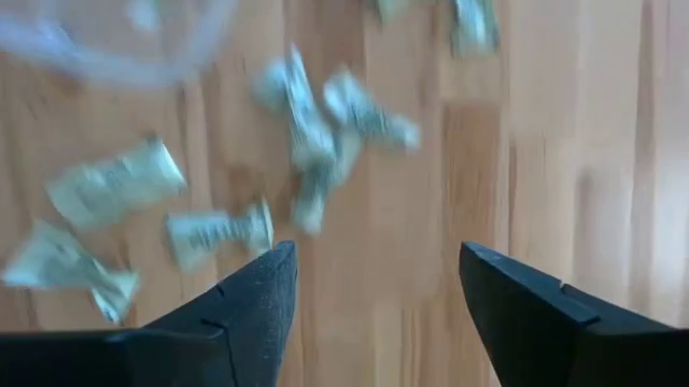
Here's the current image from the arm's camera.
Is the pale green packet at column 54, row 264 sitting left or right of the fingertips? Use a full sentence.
For alignment with the pale green packet at column 54, row 264, the direction of travel is left.
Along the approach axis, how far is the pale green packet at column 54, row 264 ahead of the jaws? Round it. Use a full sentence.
To be level with the pale green packet at column 54, row 264, the gripper must still advance 6cm.
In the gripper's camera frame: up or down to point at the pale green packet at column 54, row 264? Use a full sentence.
In this camera frame, the fingers aim at the pale green packet at column 54, row 264 once they move down.
